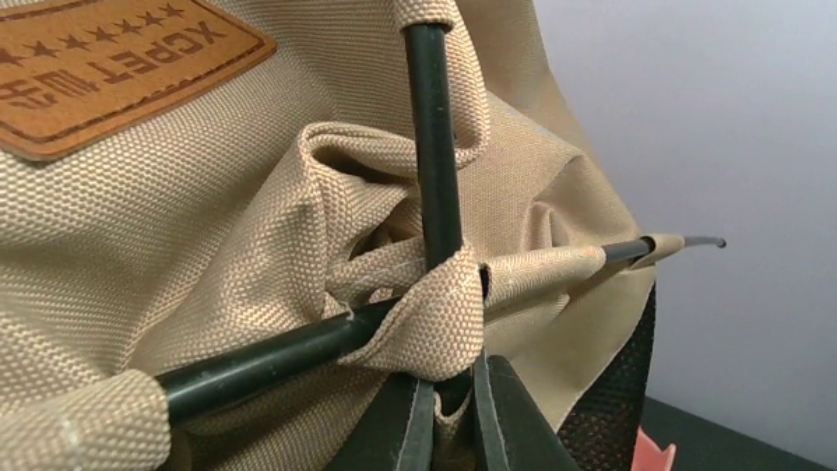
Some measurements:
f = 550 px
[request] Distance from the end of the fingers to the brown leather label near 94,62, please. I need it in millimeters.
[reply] 86
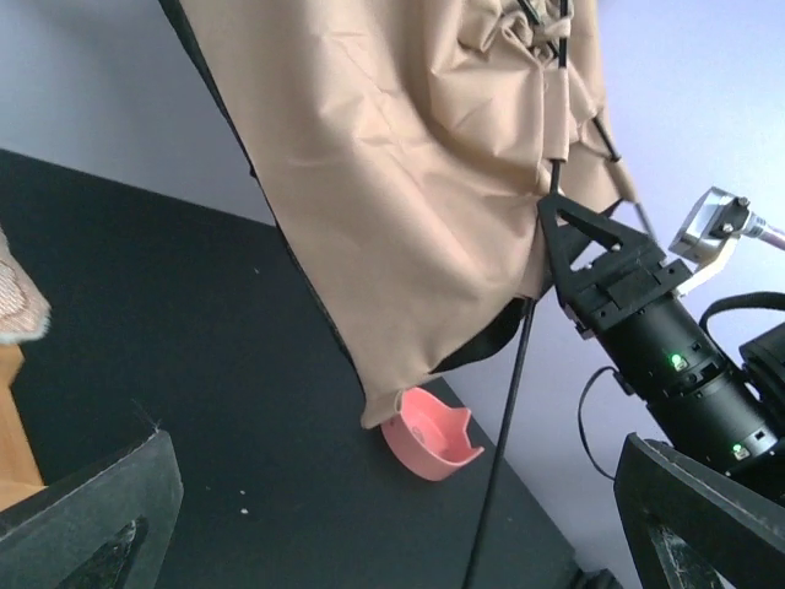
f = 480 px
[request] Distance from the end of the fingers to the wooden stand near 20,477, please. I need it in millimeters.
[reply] 314
